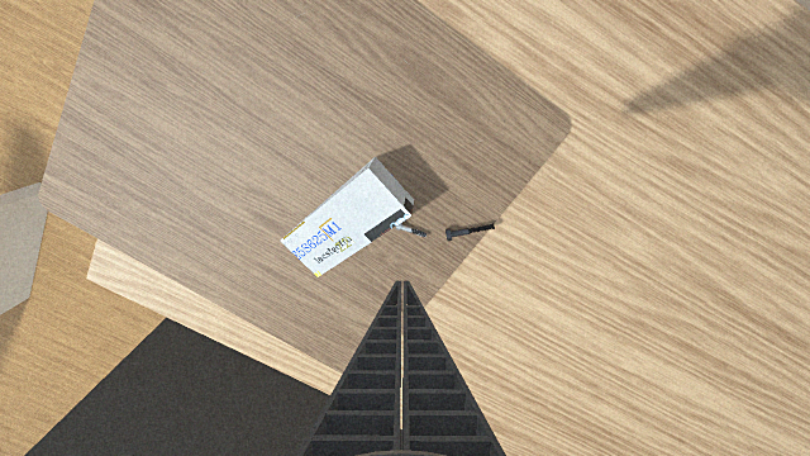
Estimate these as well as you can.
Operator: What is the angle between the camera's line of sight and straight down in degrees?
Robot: 23 deg.
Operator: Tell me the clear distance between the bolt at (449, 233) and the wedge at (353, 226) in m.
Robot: 0.04 m.
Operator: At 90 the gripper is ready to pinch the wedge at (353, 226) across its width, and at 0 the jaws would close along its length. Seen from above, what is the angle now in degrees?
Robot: 42 deg.
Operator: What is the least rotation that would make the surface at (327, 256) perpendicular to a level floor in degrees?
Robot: 73 deg.
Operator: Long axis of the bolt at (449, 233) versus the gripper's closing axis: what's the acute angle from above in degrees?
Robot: 14 deg.
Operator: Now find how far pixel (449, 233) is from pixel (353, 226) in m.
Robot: 0.08 m.
